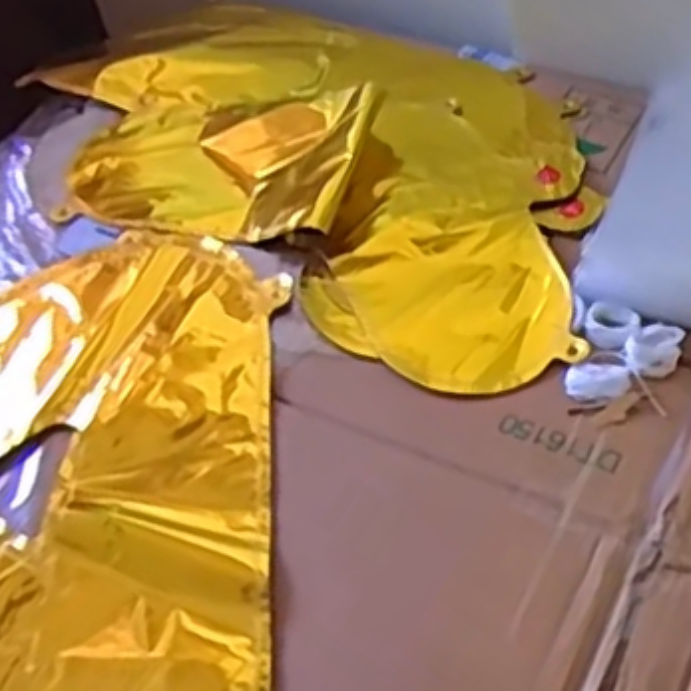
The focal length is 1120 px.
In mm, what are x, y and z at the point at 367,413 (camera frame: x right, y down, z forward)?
(13, 34, 583)

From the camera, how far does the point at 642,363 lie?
0.57 metres

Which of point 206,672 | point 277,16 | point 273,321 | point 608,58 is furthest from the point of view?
point 277,16

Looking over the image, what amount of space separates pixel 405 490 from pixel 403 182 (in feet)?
0.72

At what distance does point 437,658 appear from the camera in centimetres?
49.6

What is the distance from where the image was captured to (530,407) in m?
0.57

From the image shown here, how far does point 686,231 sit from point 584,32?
7.39 inches

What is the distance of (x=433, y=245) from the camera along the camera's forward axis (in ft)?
2.12

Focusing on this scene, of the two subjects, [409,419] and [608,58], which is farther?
[608,58]

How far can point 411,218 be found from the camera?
663mm

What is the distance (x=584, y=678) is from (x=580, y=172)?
1.044 feet

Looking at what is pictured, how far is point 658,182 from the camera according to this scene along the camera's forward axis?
2.039 feet

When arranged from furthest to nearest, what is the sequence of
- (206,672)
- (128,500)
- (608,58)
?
1. (608,58)
2. (128,500)
3. (206,672)

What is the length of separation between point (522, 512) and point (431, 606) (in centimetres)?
6.1

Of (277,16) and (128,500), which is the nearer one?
(128,500)

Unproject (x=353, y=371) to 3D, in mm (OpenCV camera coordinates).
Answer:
(6, 13, 603)

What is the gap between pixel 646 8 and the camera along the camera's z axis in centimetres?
68.4

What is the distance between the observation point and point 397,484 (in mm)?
551

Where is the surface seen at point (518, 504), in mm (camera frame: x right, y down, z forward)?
(84, 75, 534)

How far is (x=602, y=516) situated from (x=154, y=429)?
0.759 feet

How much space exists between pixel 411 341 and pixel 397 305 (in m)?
0.03

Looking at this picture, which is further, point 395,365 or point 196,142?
point 196,142

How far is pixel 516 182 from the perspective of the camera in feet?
2.18
